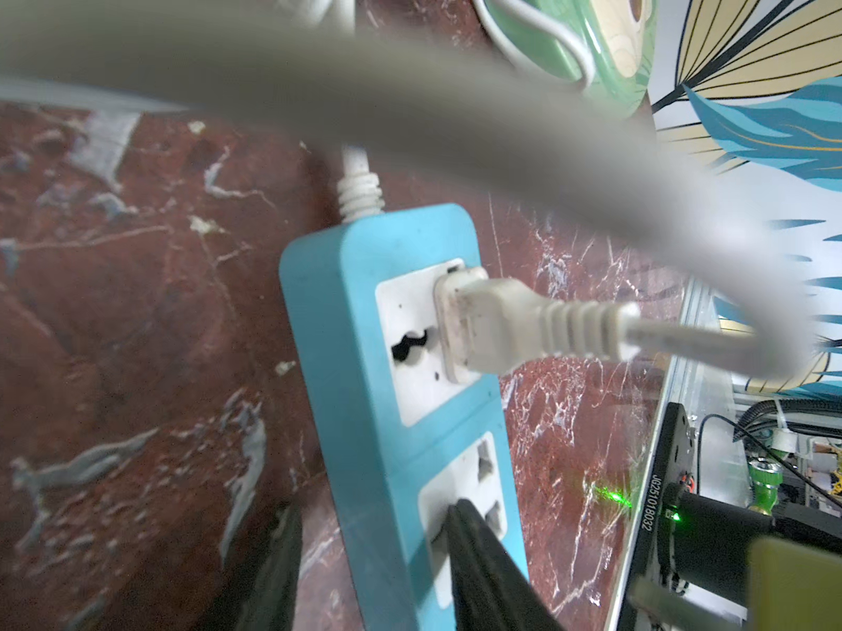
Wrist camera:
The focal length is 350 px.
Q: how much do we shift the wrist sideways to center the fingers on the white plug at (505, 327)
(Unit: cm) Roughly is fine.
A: Something like 3 cm to the right.
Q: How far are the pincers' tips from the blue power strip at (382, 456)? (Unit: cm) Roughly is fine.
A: 2 cm away.
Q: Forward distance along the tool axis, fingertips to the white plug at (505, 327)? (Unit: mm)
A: The white plug at (505, 327) is 10 mm ahead.
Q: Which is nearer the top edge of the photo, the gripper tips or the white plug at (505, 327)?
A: The white plug at (505, 327) is nearer the top of the photo than the gripper tips.
